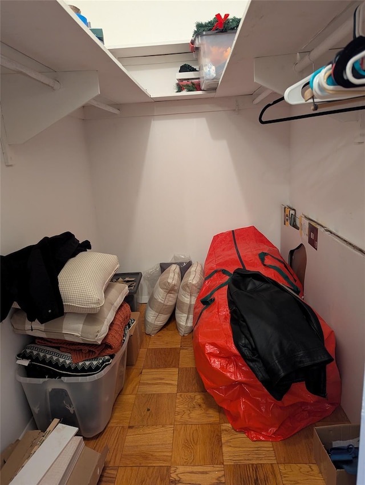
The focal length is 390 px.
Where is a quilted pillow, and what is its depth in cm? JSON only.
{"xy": [75, 320], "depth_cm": 146.1}
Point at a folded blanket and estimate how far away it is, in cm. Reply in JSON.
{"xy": [97, 348], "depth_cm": 152.1}
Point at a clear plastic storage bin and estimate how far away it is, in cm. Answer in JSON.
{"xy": [76, 396], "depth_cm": 149.8}
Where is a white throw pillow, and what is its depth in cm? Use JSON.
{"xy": [162, 299], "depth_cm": 220.9}
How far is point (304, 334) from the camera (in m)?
1.393
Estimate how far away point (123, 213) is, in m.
2.507
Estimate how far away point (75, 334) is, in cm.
145.2
